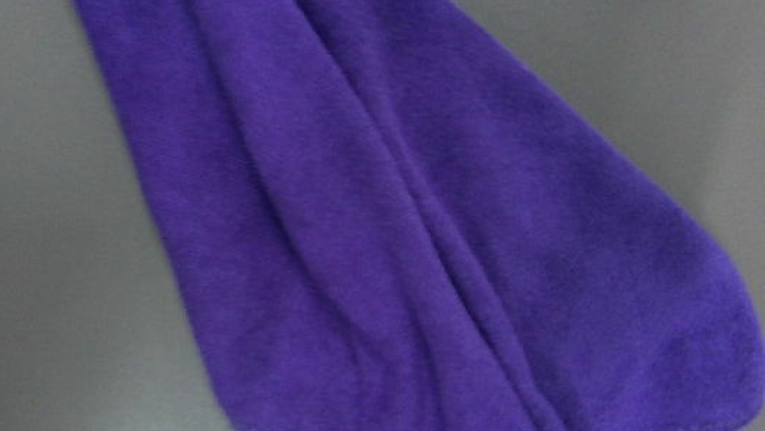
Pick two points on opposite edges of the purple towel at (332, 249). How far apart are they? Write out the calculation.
Physical size ≈ 13.3 cm
Edge pixels: (210, 384), (509, 55)
Size in pixels = √((509 − 210)² + (384 − 55)²) = 445 px
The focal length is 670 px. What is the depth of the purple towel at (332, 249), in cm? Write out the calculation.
Depth = focal length × physical size / size in pixels = 670 × 13.3 / 445 = 20.0 cm
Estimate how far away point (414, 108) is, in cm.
19.8
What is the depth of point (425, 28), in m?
0.194
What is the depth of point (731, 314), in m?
0.205
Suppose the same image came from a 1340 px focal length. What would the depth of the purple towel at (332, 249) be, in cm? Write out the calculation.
Depth = focal length × physical size / size in pixels = 1340 × 13.3 / 445 = 40.0 cm
